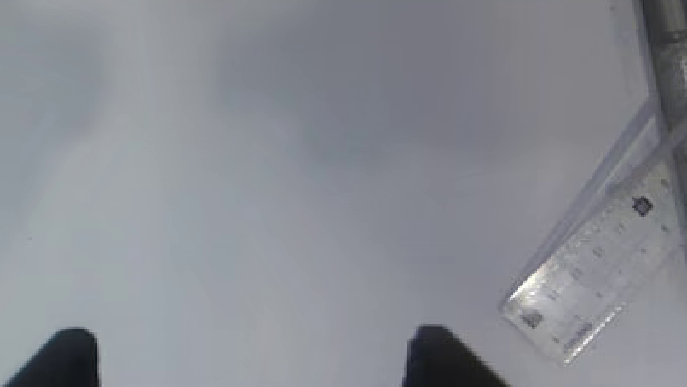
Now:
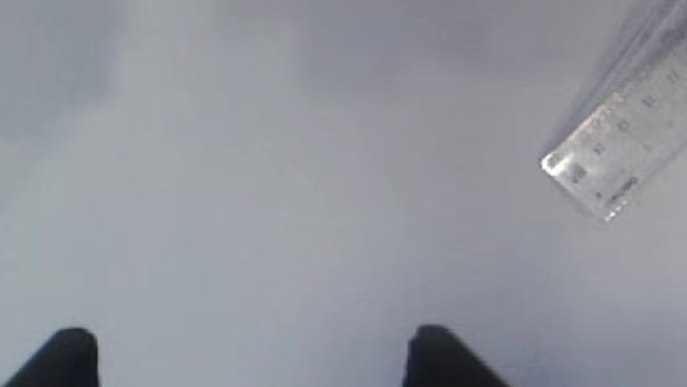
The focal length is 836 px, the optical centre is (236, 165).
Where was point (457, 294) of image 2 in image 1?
out of view
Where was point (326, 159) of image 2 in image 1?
[294, 302]
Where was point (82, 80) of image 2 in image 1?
[62, 225]
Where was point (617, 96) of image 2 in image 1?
[569, 246]
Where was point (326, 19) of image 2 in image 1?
[295, 170]
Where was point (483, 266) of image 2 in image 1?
out of view
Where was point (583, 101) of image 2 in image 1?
[538, 249]
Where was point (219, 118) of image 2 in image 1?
[192, 262]
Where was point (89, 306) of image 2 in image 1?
out of view
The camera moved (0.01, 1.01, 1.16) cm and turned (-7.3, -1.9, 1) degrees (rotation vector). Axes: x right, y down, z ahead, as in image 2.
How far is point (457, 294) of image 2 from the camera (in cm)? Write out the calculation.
In image 1: out of view, so can't triangulate
Depth by eye ≈ 25.6 cm
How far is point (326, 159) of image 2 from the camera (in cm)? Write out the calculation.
In image 1: (294, 302)
Lens distortion: small
With the camera's turn undone = (294, 302) rotated by (7.3, 1.9, -1) degrees = (323, 193)
Shift in y = 193 − 159 = 34 px
Pixels from centre = 193 − 165 = 28 px
Depth = (focal length × move down − pixels from centre × move ahead) / shift = (836 × 1.01 − 28 × 1.16) / 34 = (844.36 − 32.48) / 34 = 811.88 / 34 = 23.9 cm
